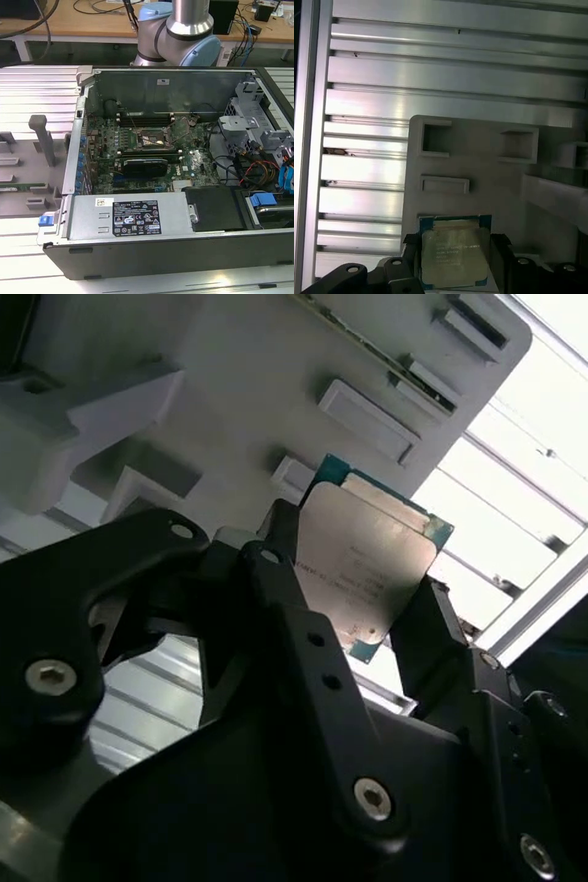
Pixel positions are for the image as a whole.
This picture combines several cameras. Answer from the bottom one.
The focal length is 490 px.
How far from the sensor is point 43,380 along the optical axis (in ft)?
0.85

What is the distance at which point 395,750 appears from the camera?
8.0 centimetres

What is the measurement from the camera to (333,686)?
0.08 metres

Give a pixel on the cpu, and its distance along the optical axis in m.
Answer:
(369, 558), 0.142 m

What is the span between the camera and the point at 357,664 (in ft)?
1.15

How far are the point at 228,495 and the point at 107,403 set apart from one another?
0.360ft

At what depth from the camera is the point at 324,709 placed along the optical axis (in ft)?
0.23

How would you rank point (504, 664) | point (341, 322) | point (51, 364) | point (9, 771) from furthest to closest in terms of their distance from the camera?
point (504, 664)
point (51, 364)
point (341, 322)
point (9, 771)

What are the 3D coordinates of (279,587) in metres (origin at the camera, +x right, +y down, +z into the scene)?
(-0.003, 0.000, 0.100)

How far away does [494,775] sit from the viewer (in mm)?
76

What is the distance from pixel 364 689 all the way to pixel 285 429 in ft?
0.65

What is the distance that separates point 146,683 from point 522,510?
0.953 feet

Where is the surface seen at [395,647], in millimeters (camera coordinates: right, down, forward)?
(31, 18, 145)

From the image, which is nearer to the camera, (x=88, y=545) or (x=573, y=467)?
(x=88, y=545)

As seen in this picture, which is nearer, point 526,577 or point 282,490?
point 282,490

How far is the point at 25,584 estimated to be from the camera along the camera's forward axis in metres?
0.07

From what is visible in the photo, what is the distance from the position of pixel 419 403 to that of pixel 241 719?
206 mm

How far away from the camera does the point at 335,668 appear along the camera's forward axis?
81 mm
